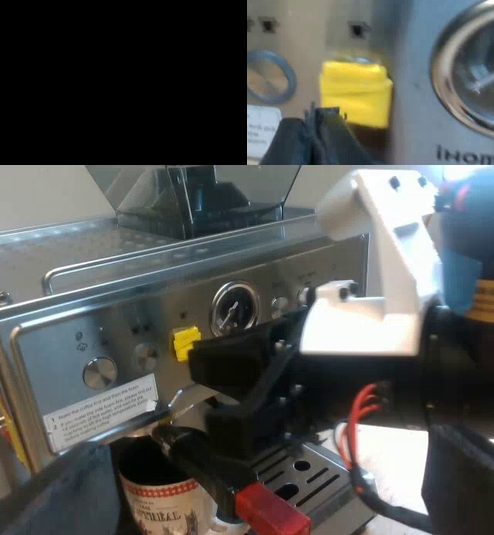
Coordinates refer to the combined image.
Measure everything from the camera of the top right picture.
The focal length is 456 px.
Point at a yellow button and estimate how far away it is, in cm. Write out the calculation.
Position in the image: (355, 91)
Edges: (319, 91), (391, 97)
Apparent span = sqrt((391 - 319)^2 + (97 - 91)^2) = 72 px
Actual span: about 2.1 cm
Distance from the camera = focal length * actual span / apparent span = 456 * 2.1 / 72 = 13.3 cm
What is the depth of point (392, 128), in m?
0.142
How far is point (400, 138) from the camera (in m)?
0.143
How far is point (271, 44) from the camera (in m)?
0.137
